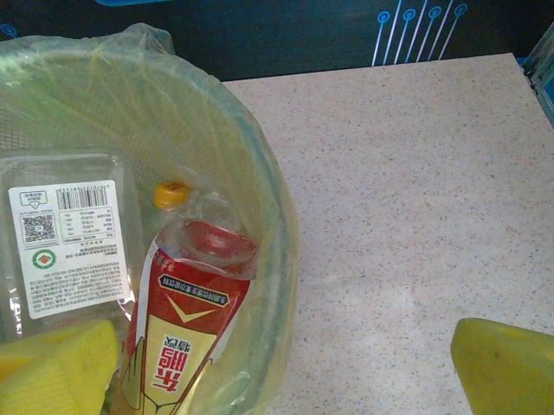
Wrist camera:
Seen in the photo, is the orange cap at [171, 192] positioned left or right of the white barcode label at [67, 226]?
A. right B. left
A
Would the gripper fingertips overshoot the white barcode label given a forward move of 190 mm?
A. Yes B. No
A
